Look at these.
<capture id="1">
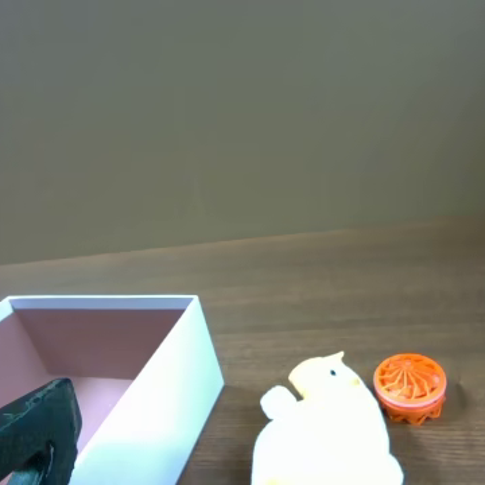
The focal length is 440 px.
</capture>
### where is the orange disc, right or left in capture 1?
right

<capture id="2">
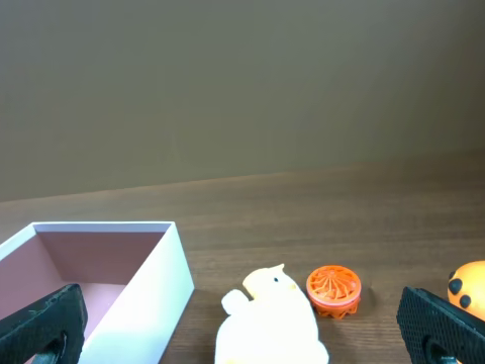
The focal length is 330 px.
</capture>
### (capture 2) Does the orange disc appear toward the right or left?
right

